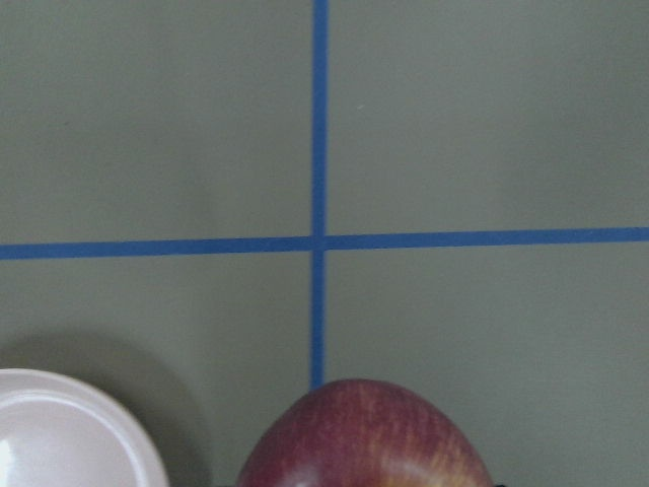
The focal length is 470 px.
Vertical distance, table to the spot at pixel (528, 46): 0 millimetres
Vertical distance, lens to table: 312 millimetres
